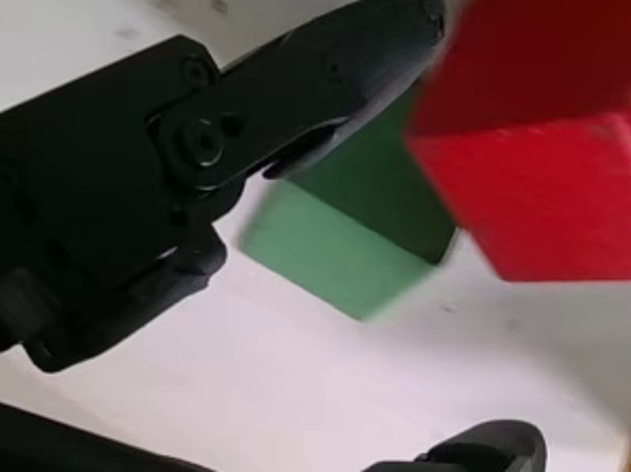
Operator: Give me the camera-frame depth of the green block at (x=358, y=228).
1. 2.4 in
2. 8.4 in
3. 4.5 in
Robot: 2
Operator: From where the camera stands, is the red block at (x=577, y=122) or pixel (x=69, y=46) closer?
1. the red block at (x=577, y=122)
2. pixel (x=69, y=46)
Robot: 1
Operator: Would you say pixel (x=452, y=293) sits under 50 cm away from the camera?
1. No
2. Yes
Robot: 2
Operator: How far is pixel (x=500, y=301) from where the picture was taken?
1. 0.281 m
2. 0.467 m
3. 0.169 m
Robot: 1
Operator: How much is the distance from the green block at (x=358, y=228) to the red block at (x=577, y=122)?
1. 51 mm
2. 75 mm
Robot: 2
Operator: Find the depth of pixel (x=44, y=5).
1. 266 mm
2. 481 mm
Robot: 1
